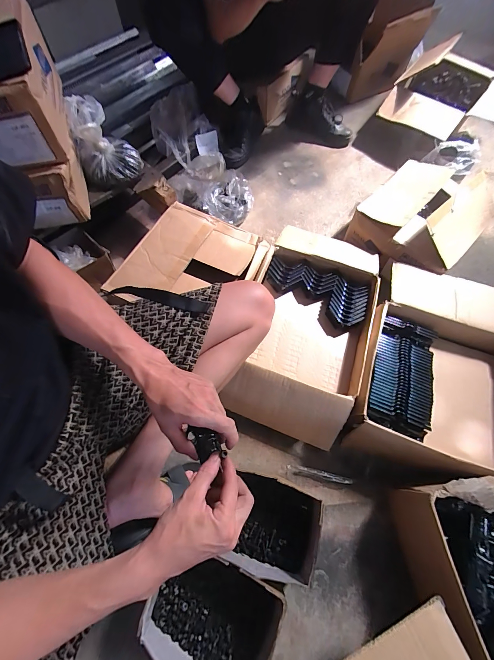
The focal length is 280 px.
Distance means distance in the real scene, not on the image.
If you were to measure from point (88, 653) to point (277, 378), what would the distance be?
22.56 inches

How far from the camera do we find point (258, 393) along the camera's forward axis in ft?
1.953

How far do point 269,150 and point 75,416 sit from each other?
1.089 metres

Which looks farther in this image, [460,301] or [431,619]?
[460,301]

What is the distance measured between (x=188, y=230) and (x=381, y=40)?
109.2cm

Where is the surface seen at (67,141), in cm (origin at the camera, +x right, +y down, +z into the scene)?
(-36.8, -38.7, 58.3)

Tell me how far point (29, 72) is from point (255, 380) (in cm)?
64.2

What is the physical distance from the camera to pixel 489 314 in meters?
0.672

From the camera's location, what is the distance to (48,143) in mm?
529

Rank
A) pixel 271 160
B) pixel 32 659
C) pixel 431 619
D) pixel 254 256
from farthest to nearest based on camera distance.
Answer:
pixel 271 160, pixel 254 256, pixel 431 619, pixel 32 659

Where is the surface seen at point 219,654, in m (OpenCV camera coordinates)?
(-0.046, 0.542, 0.475)

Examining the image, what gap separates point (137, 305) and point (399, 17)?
1.399 meters

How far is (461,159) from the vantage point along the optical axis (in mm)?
939

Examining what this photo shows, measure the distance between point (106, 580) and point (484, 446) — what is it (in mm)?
694

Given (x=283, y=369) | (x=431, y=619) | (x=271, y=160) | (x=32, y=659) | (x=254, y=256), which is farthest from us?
(x=271, y=160)

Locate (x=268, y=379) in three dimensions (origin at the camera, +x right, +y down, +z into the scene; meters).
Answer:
(0.043, 0.099, 0.575)

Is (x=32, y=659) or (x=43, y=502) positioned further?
(x=43, y=502)

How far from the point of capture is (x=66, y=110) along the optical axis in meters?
0.620

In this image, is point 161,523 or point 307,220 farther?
point 307,220

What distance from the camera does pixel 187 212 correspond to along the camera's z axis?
74.3 centimetres

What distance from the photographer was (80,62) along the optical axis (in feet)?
3.641

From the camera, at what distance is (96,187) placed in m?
0.707

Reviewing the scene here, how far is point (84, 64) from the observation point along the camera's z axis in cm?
111.2
